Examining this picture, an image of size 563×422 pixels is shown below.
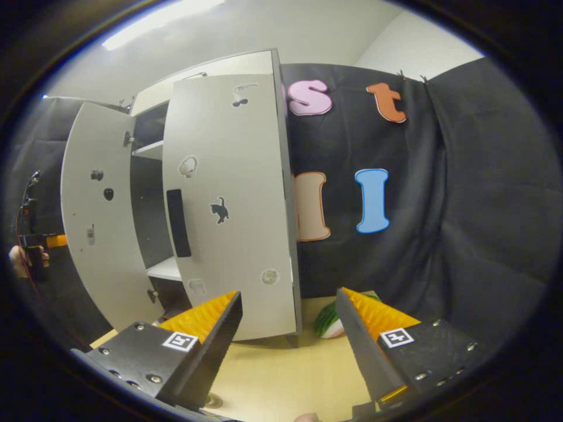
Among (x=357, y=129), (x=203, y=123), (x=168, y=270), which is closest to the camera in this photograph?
(x=203, y=123)

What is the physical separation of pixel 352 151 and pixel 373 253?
0.574 meters

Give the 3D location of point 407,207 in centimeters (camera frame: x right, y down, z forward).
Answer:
(63.1, -2.6, 79.4)

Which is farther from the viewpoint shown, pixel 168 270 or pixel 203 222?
pixel 168 270

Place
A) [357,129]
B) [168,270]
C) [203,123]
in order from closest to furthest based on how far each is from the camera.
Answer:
[203,123] < [168,270] < [357,129]

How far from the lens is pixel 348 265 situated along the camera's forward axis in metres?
0.868

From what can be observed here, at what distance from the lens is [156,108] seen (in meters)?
0.456

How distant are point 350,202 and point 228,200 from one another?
58.5 cm

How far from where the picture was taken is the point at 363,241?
843 mm

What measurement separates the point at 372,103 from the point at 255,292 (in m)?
1.043

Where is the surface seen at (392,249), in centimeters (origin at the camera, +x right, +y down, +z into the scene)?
(57.3, 22.6, 83.6)

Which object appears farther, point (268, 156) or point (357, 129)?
point (357, 129)

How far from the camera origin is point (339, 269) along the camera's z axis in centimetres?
87.3

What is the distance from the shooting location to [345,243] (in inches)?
33.41

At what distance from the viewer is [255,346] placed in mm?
561

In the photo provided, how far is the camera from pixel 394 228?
2.685 ft

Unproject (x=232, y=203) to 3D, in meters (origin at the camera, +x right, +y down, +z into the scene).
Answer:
(-0.114, -0.021, 0.430)

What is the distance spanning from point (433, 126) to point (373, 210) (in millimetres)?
674

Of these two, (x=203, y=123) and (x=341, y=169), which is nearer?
(x=203, y=123)

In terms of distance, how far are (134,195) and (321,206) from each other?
755 mm

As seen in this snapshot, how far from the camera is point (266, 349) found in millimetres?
541

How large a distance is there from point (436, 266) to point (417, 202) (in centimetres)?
49.7

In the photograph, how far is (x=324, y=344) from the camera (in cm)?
54.7
